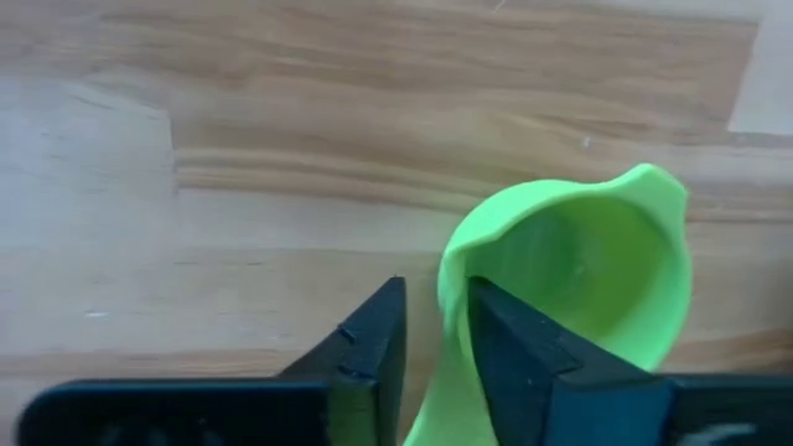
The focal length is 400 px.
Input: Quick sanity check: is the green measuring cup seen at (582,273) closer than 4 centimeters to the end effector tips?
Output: No
